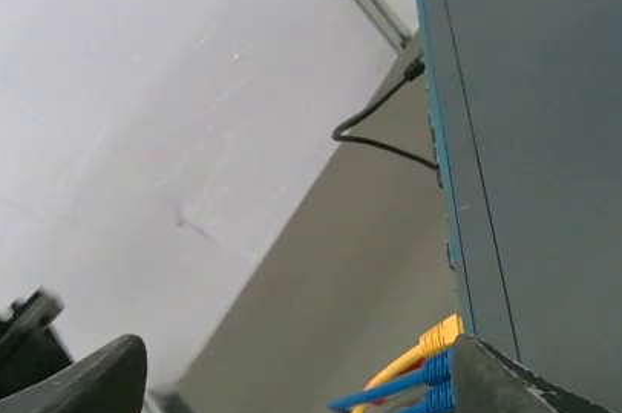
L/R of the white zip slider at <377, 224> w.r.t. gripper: White zip slider not found
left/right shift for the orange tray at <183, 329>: No orange tray visible
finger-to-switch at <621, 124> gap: 0.166 metres
